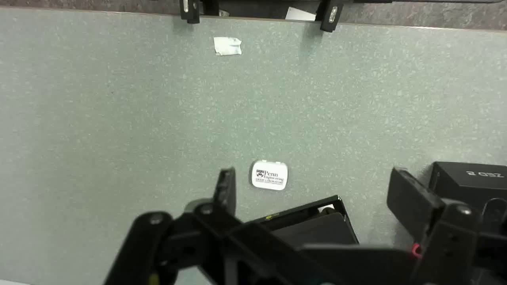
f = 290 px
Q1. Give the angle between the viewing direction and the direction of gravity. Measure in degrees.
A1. Approximately 23°

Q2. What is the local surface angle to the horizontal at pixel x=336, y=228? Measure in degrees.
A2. Approximately 3°

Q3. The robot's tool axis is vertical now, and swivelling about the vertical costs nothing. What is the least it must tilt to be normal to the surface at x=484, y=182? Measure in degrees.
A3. Approximately 83°

